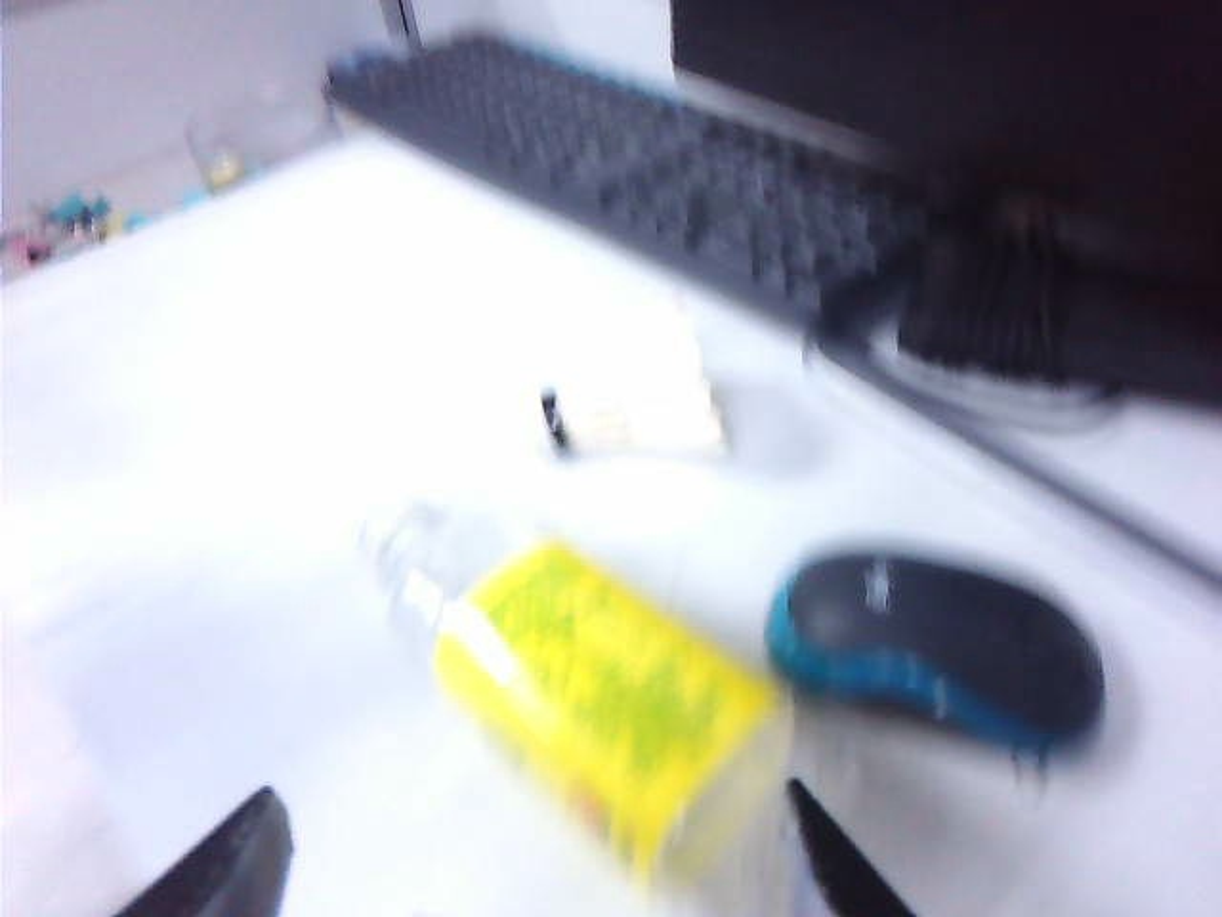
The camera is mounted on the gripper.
To grasp the mouse at (936, 652), the gripper must open about 48 millimetres.
The actual distance between the mouse at (936, 652) and the bottle at (611, 717) is close to 96 millimetres.
